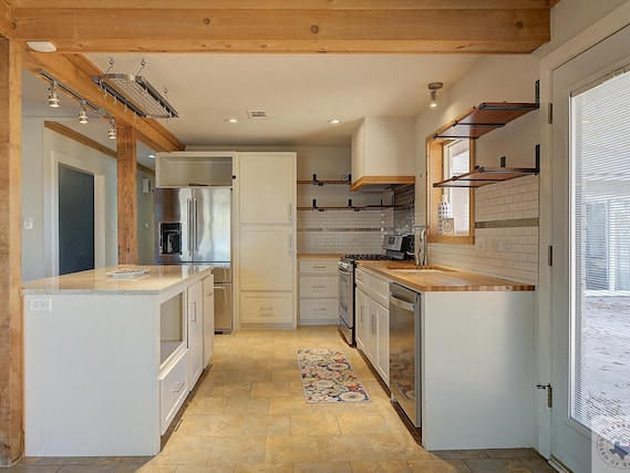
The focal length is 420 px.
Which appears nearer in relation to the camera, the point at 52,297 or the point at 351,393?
the point at 52,297

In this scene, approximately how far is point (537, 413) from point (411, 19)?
2.20 metres

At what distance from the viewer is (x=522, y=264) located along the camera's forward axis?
247 centimetres

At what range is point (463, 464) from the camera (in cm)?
219

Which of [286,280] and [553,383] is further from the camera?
[286,280]

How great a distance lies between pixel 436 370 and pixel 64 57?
9.74ft

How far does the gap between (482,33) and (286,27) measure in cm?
103

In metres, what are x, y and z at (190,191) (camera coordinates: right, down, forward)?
(-1.49, -0.54, 5.04)

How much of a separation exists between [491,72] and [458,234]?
127 cm

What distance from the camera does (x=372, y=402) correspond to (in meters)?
2.95

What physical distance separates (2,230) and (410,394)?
2.38m

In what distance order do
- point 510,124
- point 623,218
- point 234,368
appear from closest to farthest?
point 623,218, point 510,124, point 234,368

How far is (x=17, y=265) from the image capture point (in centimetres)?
216

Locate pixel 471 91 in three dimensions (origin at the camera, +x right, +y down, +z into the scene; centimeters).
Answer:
(115, -107, 317)

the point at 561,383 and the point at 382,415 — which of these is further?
the point at 382,415

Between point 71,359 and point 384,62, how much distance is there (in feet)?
8.94

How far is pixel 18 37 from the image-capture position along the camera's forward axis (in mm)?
2155

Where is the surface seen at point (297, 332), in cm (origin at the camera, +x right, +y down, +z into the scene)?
(-21, 114, 502)

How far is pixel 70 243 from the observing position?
20.6 ft

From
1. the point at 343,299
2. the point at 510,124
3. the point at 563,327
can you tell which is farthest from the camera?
the point at 343,299

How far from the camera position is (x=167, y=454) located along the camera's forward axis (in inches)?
88.0

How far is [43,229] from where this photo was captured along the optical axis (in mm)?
4586

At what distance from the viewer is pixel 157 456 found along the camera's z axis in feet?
7.24
